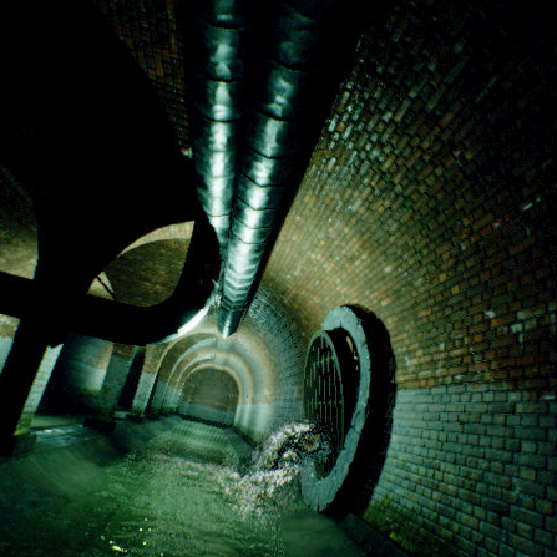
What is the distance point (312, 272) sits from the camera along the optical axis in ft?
25.4

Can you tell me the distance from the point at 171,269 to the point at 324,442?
5580 millimetres

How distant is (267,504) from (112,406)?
4.89m

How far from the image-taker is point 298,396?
34.5 ft

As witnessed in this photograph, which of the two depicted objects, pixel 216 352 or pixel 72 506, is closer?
pixel 72 506

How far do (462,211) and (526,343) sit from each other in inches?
55.5

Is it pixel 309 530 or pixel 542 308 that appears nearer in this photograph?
pixel 542 308

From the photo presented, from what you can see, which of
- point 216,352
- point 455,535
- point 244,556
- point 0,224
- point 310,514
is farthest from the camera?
point 216,352

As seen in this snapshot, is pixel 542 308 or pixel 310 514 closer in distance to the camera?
pixel 542 308

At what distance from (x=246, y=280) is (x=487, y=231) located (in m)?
4.42

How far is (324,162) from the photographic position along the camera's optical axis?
5138 millimetres

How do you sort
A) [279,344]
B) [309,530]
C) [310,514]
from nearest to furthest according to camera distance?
[309,530], [310,514], [279,344]

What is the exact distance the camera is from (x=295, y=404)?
10.6 m

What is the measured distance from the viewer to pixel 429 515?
3640 millimetres

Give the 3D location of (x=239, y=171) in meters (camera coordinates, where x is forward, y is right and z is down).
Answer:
(4.32, -0.41, -1.12)

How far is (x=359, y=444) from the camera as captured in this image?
506 cm

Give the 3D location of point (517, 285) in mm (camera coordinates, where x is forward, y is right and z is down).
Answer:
(3315, 1970, 69)

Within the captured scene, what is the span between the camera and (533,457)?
8.92ft

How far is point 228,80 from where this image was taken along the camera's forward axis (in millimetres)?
3542

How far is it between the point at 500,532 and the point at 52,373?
19.5m

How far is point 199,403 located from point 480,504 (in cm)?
3288

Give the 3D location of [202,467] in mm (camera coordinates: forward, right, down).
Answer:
(10561, -2100, 5233)

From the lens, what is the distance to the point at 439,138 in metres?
3.81
